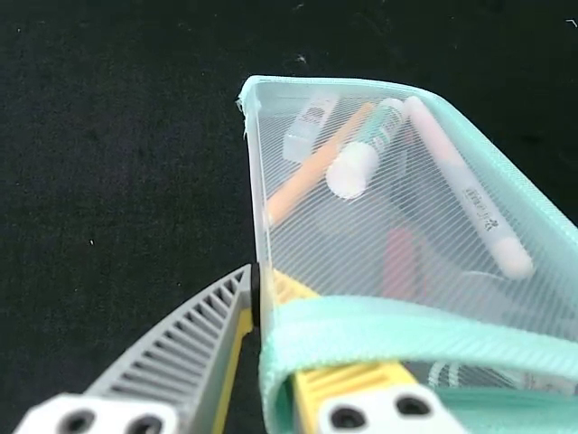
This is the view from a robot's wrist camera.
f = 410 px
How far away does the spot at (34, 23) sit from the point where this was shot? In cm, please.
34.9
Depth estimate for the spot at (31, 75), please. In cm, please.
32.9
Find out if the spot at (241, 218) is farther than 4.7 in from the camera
yes
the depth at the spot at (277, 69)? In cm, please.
31.1
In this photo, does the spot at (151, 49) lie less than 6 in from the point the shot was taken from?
no
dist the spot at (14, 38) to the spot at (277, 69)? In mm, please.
230
